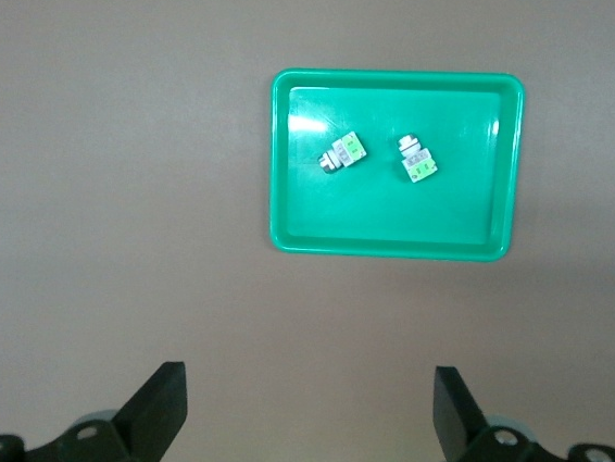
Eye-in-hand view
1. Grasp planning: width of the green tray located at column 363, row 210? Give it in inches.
Best guess: 13.2 inches.
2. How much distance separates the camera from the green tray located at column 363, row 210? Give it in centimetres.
The depth is 61.1 centimetres.
